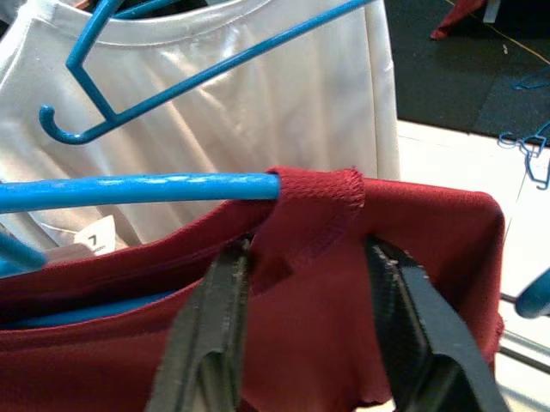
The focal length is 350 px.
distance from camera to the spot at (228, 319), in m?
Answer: The camera is 0.074 m from the spot at (228, 319).
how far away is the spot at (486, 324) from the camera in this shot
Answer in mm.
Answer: Depth: 128 mm.
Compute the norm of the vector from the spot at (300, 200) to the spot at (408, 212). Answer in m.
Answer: The distance is about 0.039 m.
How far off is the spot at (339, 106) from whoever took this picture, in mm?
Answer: Maybe 384 mm.
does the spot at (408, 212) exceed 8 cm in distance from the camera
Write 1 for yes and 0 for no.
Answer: 1
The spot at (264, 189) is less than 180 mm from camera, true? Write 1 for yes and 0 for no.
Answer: 1
